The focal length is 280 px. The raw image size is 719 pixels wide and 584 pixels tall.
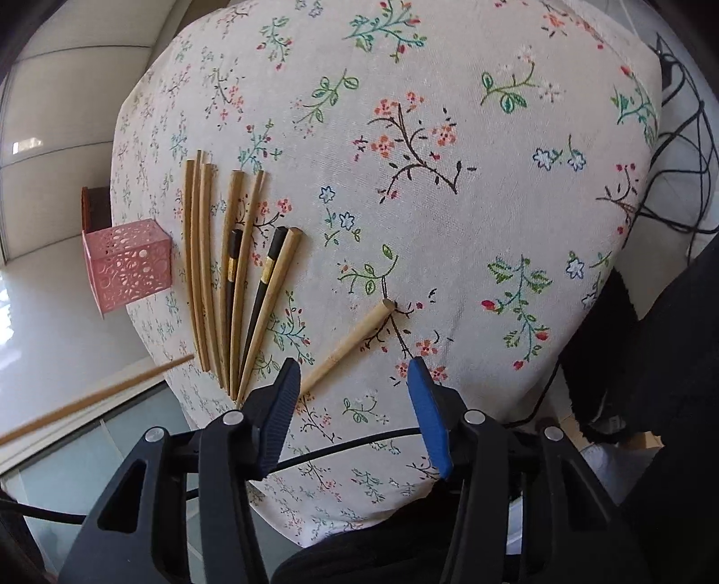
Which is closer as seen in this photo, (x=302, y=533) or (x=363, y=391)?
(x=363, y=391)

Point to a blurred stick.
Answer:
[90, 400]

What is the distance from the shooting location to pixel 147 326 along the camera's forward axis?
0.411 m

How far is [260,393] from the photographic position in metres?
0.093

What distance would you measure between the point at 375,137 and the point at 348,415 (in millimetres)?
174

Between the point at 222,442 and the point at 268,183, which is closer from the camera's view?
the point at 222,442

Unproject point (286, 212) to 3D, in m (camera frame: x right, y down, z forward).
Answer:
(-0.041, -0.050, 0.157)

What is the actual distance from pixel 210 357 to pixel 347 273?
21.8 centimetres

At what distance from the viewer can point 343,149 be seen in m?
0.125

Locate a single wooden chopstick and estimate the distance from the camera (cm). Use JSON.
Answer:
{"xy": [355, 339], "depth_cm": 15.5}

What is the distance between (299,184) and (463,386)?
142 mm

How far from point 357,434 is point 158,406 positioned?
1.625 feet

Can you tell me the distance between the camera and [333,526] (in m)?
0.281

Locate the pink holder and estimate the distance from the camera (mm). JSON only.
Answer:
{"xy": [129, 263], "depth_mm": 216}

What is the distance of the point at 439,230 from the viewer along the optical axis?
0.380 feet

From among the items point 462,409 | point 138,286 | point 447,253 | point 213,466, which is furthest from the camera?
point 138,286

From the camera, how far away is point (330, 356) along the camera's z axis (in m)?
0.173

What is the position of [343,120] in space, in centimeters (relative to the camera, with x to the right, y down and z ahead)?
(-0.6, -9.0, 12.0)

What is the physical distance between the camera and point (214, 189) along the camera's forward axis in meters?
0.186

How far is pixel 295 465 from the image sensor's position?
25.9cm
